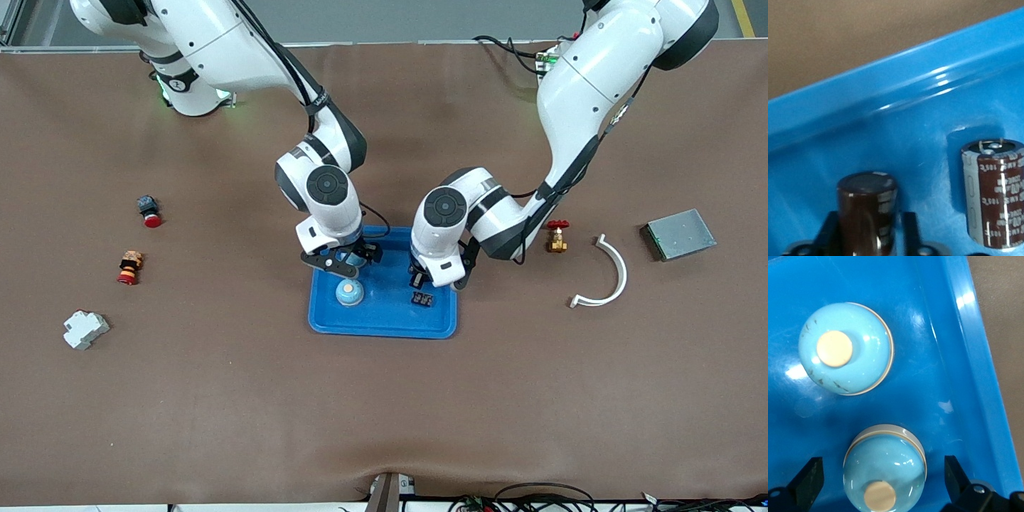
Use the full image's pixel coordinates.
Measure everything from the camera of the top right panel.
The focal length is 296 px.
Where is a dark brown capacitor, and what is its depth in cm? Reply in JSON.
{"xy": [867, 227], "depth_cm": 13.4}
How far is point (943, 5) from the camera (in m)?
0.141
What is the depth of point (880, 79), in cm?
11.4
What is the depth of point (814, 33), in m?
0.144
